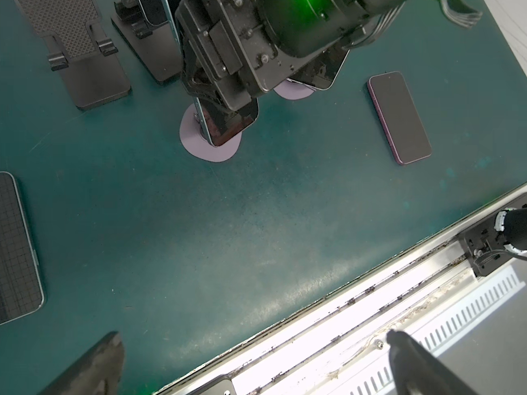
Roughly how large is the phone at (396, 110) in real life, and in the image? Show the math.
True span ≈ 14.7 cm
Endpoints: (382, 74), (416, 160)
Span in pixels = sqrt((416 - 382)^2 + (160 - 74)^2) = 92 px
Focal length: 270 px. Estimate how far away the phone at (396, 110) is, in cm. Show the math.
Distance = focal length * true span / span in pixels = 270 * 14.7 / 92 = 43.1 cm
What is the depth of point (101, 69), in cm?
34.9
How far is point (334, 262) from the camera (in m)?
0.378
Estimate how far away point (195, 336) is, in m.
0.318
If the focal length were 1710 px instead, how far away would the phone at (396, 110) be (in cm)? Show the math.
Distance = focal length * true span / span in pixels = 1710 * 14.7 / 92 = 273.2 cm
